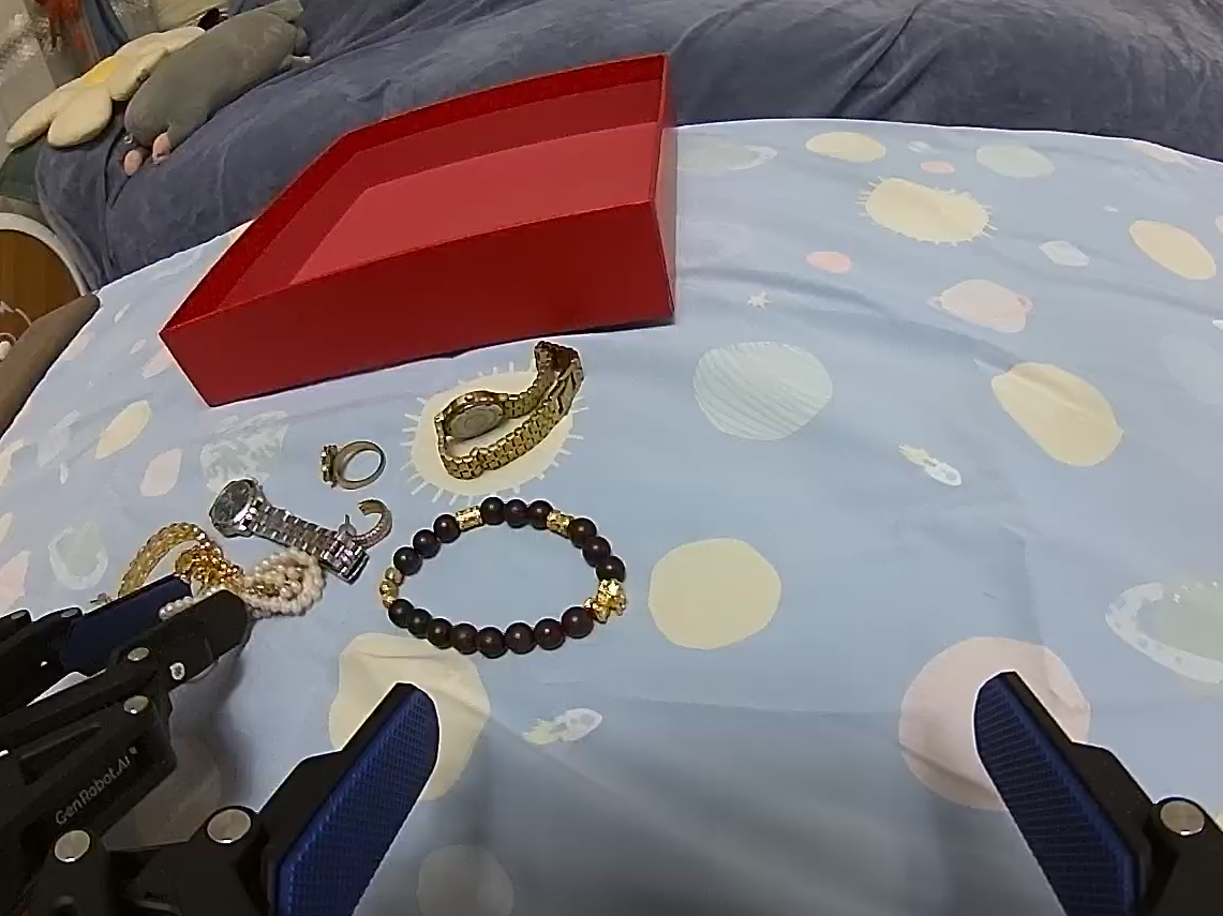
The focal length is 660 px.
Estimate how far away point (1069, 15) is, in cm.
63.7
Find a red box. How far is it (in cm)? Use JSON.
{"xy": [560, 177], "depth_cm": 35.2}
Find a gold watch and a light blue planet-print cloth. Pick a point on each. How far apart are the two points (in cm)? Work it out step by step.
Gold watch: pixel (541, 405), depth ~ 21.4 cm
Light blue planet-print cloth: pixel (1119, 424), depth ~ 19.2 cm
Difference across the image ~ 19.6 cm
Depth difference = 21.4 - 19.2 = 2.2 cm
Distance = sqrt(difference across the image**2 + depth difference**2) = sqrt(19.6**2 + 2.2**2) = 19.7 cm
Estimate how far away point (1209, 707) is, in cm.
12.9
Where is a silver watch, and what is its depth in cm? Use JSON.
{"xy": [244, 511], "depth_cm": 20.7}
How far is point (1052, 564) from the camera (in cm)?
16.4
